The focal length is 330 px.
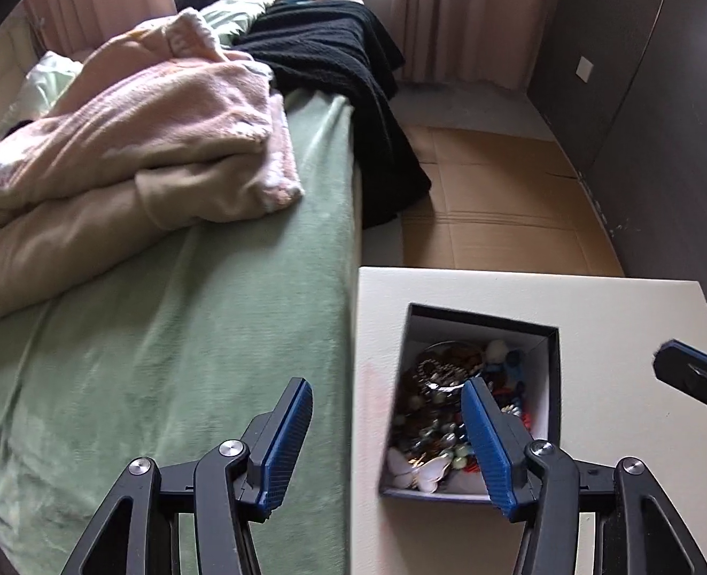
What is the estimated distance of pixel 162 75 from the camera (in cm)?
29.8

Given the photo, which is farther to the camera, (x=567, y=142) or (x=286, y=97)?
(x=567, y=142)

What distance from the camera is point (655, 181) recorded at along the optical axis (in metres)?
0.575

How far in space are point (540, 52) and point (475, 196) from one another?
939 millimetres

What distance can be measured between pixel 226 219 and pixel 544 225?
0.897 m

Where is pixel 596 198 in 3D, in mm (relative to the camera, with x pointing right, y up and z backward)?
(824, 320, -877)

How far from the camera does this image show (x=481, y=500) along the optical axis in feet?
0.454

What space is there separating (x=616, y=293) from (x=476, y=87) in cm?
145.0

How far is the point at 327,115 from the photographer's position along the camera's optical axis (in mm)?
424

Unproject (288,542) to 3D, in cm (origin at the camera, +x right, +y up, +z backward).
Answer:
(-5.0, -17.7, -17.7)

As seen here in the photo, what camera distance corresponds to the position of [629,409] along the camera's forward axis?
19.8cm

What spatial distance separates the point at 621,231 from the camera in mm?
754

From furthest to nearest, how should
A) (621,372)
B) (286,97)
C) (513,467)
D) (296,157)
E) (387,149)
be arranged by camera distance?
(387,149) → (286,97) → (296,157) → (621,372) → (513,467)

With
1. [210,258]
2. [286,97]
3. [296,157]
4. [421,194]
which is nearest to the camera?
[210,258]

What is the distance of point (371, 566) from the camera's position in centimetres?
16.3

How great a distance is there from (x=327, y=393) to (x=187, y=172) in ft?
0.801

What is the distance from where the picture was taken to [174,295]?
0.273 m

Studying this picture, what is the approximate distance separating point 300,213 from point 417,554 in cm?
31.9

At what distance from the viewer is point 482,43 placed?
1060mm

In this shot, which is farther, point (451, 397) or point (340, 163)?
point (340, 163)

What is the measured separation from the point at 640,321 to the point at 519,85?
1.475 metres

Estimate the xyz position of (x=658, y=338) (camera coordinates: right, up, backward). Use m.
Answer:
(0.307, -0.050, -0.224)

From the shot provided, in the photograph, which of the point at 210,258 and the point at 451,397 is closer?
the point at 451,397
